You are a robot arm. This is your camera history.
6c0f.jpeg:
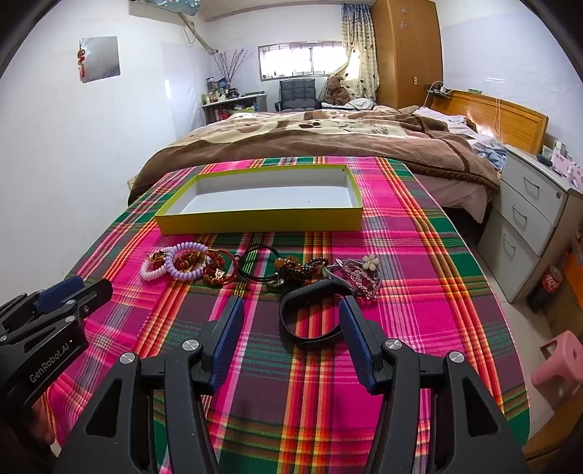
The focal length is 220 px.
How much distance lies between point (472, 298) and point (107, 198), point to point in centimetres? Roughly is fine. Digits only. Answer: 184
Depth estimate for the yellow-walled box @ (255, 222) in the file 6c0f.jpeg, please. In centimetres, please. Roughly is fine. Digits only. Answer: 27
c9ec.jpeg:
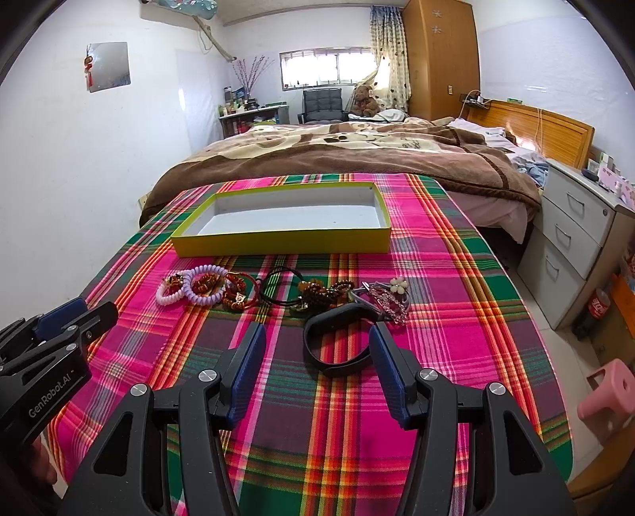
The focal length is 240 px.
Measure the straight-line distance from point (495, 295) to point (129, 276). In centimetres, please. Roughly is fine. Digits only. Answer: 46
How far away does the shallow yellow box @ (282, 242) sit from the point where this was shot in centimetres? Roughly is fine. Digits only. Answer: 27
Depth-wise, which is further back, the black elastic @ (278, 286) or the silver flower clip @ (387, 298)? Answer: black elastic
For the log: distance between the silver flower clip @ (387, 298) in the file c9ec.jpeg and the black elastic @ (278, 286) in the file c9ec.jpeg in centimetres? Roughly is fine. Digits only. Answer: 11
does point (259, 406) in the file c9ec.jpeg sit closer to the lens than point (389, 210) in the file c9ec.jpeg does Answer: yes
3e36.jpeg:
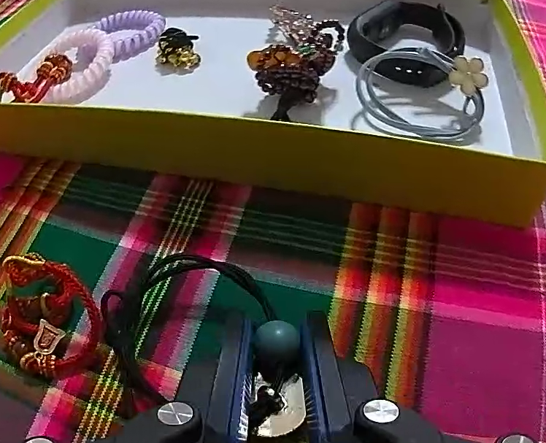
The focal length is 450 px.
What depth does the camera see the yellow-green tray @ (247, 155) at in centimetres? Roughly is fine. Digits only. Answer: 15
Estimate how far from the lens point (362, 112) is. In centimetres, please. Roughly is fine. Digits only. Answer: 19
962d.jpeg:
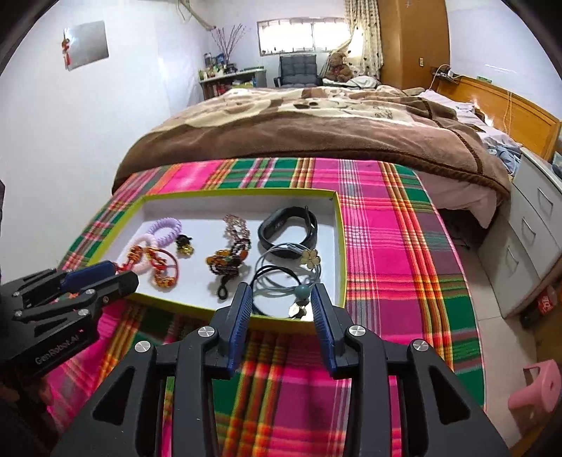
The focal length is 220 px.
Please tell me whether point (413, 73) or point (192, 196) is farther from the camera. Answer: point (413, 73)
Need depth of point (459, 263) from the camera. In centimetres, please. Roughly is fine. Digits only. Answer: 18
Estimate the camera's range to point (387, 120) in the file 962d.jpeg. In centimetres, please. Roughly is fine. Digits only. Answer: 75
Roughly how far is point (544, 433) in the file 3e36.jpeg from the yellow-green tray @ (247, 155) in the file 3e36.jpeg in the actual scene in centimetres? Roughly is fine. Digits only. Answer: 13
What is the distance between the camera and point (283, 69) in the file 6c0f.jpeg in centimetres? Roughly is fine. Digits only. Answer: 232
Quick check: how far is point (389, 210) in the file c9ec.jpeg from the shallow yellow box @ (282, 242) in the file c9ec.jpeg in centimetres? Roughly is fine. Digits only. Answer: 18
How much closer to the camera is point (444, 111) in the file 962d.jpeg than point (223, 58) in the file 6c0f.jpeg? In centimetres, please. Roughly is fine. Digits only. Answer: 136
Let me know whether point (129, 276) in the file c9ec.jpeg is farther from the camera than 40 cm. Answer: no
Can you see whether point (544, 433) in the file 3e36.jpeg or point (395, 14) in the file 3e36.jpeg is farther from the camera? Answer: point (395, 14) in the file 3e36.jpeg
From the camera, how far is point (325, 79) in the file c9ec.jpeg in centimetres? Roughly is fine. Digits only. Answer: 235
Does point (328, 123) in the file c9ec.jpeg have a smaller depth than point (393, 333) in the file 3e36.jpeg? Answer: no
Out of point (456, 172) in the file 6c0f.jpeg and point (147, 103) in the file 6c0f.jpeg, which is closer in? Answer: point (456, 172) in the file 6c0f.jpeg
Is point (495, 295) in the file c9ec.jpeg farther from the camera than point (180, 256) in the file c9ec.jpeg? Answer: no
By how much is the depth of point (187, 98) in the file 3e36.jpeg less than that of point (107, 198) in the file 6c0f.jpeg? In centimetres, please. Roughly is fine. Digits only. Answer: 99
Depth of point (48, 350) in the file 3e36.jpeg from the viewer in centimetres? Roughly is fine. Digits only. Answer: 12
